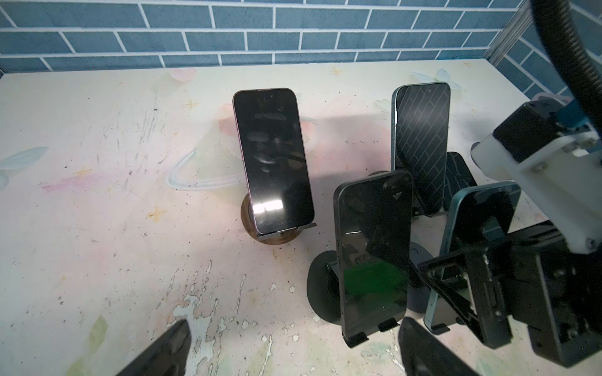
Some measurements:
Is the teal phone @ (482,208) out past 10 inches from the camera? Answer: nope
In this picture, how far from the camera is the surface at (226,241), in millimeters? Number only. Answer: 282
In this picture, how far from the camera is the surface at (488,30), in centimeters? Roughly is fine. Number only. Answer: 57
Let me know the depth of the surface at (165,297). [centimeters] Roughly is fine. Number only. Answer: 24
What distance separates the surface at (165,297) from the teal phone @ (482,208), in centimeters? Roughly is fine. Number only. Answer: 33
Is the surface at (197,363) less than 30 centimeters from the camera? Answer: yep
